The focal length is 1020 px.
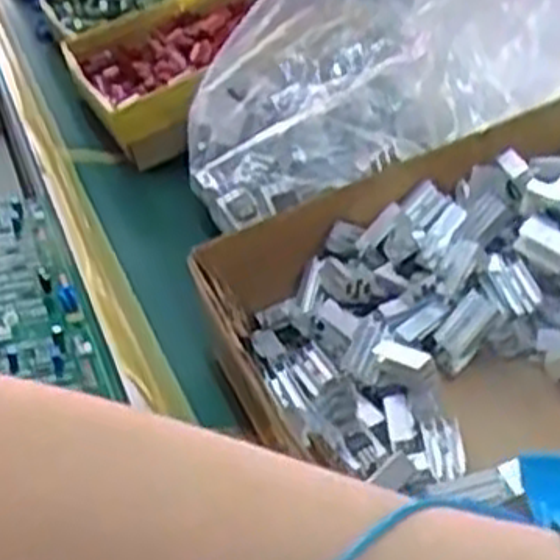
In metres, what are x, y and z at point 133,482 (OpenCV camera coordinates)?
(-0.032, 0.044, 0.226)

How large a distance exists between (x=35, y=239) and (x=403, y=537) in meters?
0.53

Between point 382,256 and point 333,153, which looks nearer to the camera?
point 382,256

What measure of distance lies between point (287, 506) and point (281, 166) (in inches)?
15.83

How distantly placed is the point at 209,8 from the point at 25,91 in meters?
0.21

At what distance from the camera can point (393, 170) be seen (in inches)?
21.83

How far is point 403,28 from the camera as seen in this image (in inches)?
26.64

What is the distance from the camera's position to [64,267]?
0.66 meters

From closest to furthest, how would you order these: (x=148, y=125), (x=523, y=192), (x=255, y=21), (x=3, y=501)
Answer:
(x=3, y=501)
(x=523, y=192)
(x=255, y=21)
(x=148, y=125)

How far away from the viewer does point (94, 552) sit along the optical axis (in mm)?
224

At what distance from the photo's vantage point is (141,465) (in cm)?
22.7

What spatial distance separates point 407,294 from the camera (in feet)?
1.64

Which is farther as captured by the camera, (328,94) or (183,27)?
(183,27)

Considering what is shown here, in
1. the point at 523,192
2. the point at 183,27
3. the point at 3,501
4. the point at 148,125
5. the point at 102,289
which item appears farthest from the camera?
the point at 183,27

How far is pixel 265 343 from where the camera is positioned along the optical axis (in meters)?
0.53

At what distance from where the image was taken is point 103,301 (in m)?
0.60

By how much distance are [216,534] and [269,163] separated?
1.419 ft

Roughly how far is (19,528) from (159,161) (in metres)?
0.61

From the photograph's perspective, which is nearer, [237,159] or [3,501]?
[3,501]

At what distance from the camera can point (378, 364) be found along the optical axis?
19.12 inches

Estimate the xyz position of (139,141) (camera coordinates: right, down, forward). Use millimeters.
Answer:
(-108, -108, 796)

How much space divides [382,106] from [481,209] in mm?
145

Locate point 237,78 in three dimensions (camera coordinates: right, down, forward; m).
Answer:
(-0.028, -0.135, 0.687)
